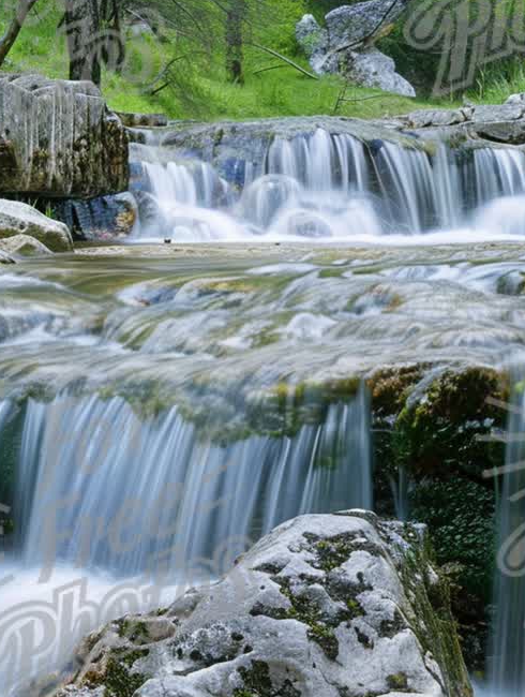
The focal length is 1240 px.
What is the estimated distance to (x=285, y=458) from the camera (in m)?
4.85

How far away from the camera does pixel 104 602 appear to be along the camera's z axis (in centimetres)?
449

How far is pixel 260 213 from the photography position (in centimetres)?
1196

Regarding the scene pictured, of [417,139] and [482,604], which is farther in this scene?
[417,139]

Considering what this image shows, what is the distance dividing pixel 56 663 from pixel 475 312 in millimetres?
2831

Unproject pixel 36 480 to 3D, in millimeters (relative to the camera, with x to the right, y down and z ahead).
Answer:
(-990, 580, 5355)

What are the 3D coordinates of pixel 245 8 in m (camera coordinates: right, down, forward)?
(-0.30, -5.78, 21.58)

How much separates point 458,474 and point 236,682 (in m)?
1.77

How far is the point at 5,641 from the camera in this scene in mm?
4059

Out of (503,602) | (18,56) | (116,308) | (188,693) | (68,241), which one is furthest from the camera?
(18,56)

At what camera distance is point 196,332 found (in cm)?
630

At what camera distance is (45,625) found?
13.9 feet

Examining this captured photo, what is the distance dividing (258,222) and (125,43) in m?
10.3

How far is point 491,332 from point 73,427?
6.09 feet

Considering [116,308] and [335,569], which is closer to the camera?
[335,569]

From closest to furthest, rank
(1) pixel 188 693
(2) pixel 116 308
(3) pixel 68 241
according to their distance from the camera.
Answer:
(1) pixel 188 693
(2) pixel 116 308
(3) pixel 68 241

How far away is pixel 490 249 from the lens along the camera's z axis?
29.0ft

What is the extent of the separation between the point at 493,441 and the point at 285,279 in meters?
2.82

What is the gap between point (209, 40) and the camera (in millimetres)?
19440

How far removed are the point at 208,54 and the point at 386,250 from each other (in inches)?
474

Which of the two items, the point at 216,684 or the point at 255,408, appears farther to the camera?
the point at 255,408

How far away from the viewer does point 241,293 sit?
23.1ft

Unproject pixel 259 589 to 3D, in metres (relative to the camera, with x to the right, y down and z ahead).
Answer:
(-0.01, 0.64, 3.26)
